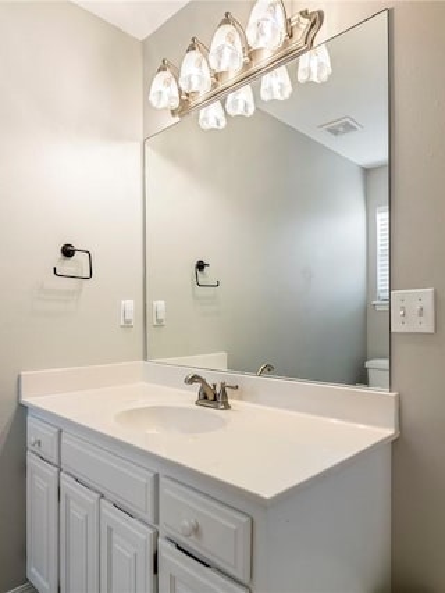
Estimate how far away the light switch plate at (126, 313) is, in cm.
185.4
